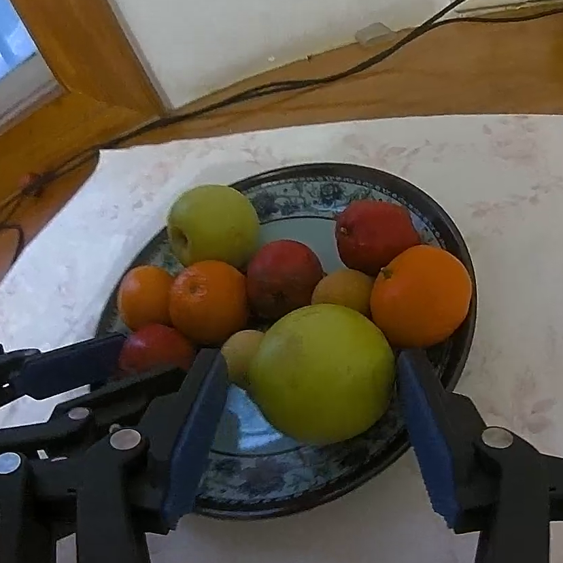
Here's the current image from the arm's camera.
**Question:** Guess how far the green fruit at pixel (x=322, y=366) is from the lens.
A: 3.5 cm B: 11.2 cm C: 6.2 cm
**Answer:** B: 11.2 cm

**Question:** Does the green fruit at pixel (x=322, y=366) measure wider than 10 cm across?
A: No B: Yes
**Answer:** A: No

